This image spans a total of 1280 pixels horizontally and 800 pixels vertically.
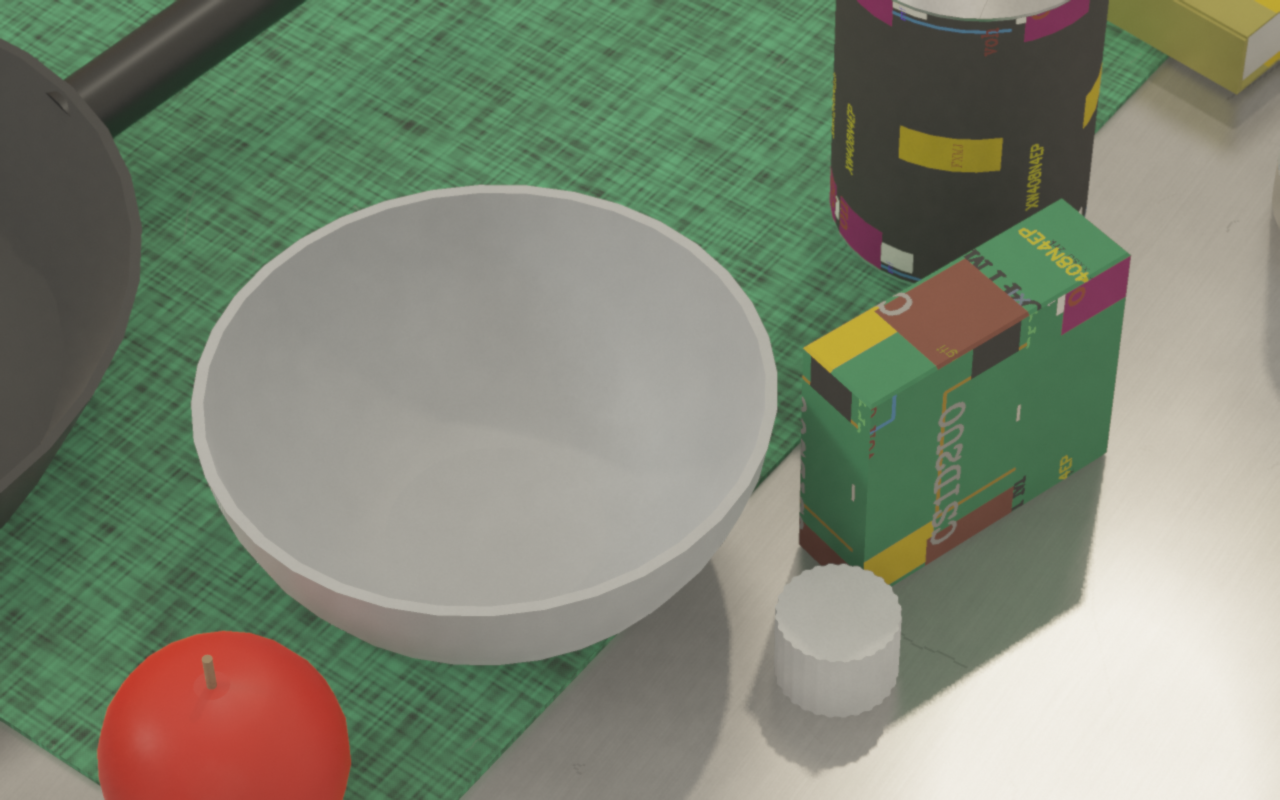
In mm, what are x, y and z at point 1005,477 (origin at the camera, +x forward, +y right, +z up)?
(905, 96, -20)

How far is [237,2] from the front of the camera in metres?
0.98

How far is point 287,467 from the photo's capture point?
905 millimetres

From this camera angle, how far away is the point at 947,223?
947 millimetres

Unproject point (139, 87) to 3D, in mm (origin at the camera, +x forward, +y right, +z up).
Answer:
(975, -142, 89)

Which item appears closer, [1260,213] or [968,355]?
[968,355]

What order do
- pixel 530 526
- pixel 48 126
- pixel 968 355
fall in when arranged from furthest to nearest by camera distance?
pixel 48 126, pixel 530 526, pixel 968 355

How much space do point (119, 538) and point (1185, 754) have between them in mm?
286

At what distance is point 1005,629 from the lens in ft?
2.93

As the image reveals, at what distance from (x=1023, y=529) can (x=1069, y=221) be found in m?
0.09

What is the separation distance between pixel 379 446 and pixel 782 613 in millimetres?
128

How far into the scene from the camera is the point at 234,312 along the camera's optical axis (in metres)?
0.89

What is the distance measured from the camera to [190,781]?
80.2 centimetres

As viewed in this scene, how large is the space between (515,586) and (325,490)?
59mm

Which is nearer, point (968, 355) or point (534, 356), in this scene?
point (968, 355)

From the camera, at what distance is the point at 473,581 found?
0.90m

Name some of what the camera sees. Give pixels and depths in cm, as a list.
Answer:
- bowl (486, 420): 93.5 cm
- box (961, 396): 86.5 cm

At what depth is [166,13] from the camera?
0.98 metres
